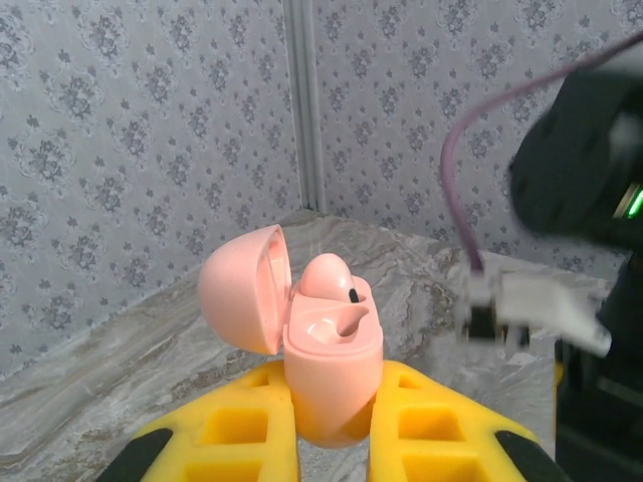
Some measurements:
[INFO] the seated pink earbud located at [330, 276] z-depth: 10 centimetres
[INFO] straight-line distance the spot at pixel [273, 53] to the spot at pixel [159, 131]: 29 centimetres
[INFO] the spot at pixel [561, 418] depth from viewpoint: 19 centimetres
[INFO] range the spot at pixel [174, 139] to the pale pink charging case located at [332, 377]: 62 centimetres
[INFO] the spot at pixel [568, 220] or the pale pink charging case located at [332, 377] in front: the pale pink charging case located at [332, 377]
[INFO] est. distance the seated pink earbud located at [330, 276] to the spot at pixel [34, 302]: 56 centimetres
